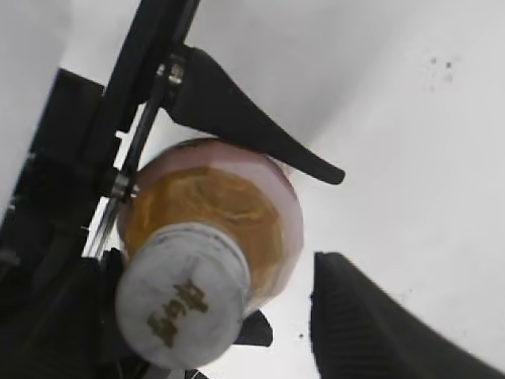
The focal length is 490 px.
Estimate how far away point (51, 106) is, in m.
0.15
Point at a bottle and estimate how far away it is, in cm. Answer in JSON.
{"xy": [211, 226], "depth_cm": 13.0}
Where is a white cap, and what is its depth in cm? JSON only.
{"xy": [184, 287], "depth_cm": 11.6}
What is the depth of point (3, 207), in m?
0.09
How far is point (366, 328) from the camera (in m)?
0.09
